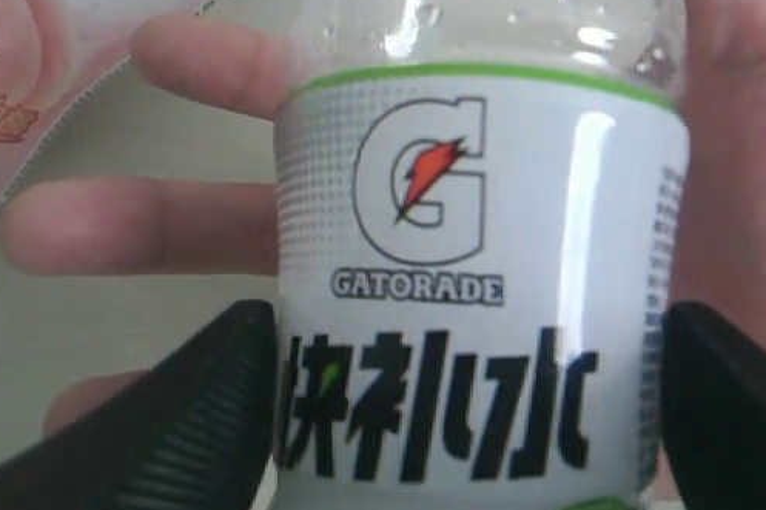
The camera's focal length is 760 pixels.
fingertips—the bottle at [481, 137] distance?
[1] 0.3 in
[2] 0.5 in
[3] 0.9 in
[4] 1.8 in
[4]
